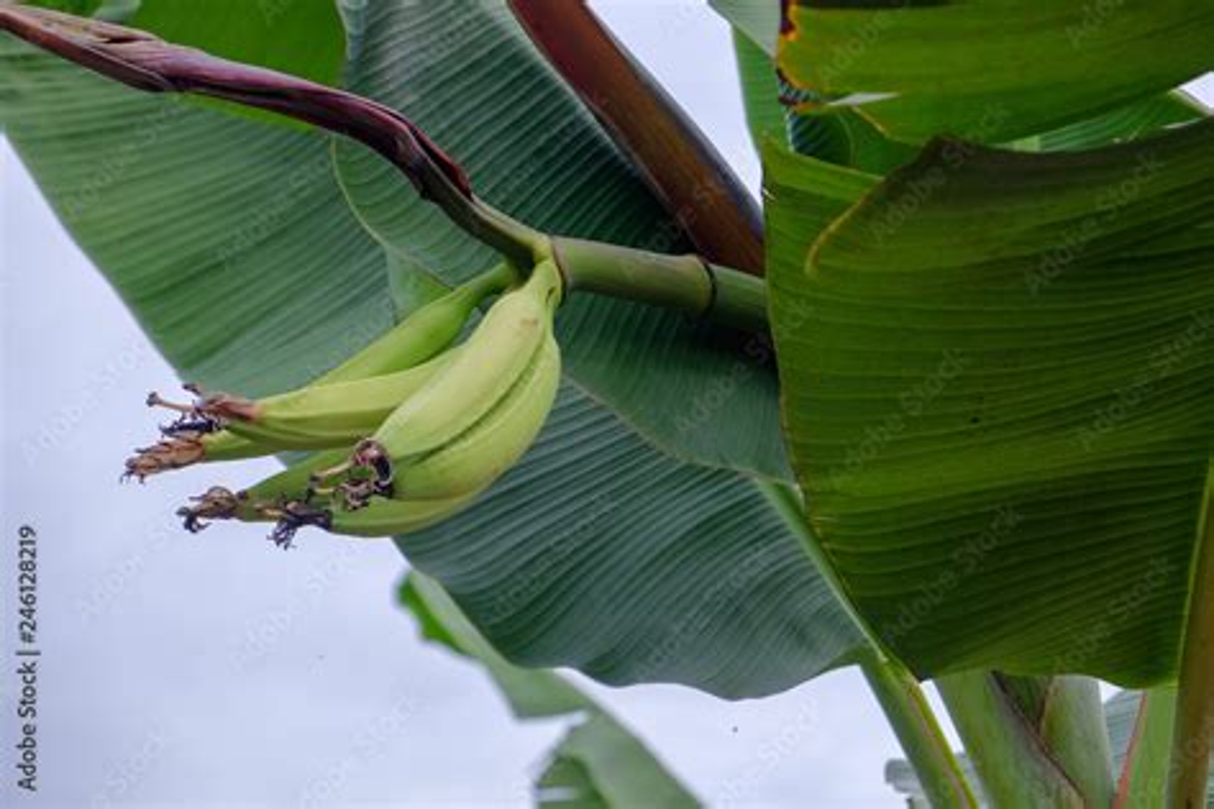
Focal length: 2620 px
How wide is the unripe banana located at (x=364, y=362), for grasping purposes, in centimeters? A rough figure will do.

Probably around 3 cm.

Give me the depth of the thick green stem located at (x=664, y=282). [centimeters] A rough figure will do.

About 142 cm from the camera.

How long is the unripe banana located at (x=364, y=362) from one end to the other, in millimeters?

I'd guess 216 mm.

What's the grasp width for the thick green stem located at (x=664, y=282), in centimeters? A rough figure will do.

Approximately 3 cm.

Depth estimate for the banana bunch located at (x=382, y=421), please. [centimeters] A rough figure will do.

It's 123 cm away.

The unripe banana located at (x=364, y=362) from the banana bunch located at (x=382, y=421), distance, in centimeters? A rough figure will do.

Looks like 6 cm.

